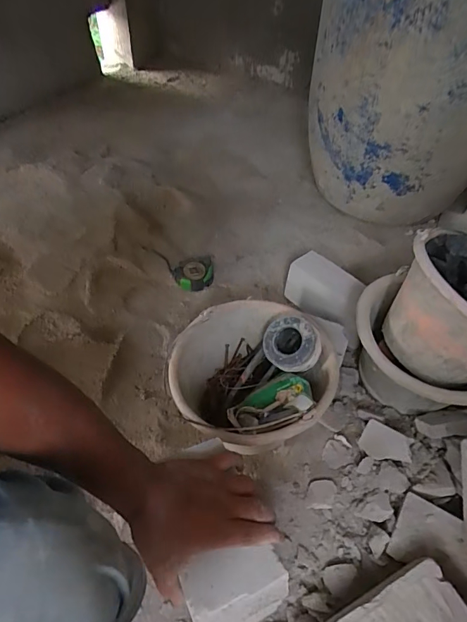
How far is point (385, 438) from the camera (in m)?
0.682
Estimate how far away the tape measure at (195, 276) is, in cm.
95.6
